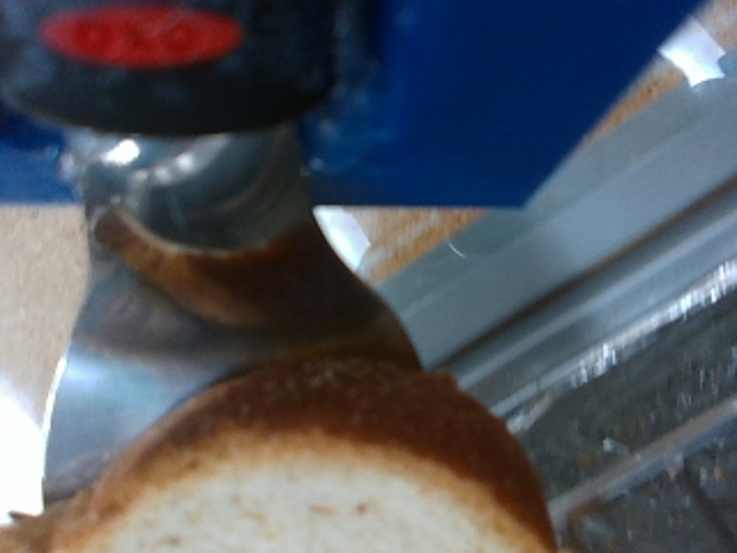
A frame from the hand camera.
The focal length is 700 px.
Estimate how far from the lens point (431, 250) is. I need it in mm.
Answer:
158 millimetres.
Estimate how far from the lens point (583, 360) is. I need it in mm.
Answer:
142 millimetres.
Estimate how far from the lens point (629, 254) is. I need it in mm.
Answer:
148 millimetres.
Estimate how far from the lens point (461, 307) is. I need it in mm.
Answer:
156 millimetres.
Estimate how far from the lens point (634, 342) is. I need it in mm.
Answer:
141 millimetres.
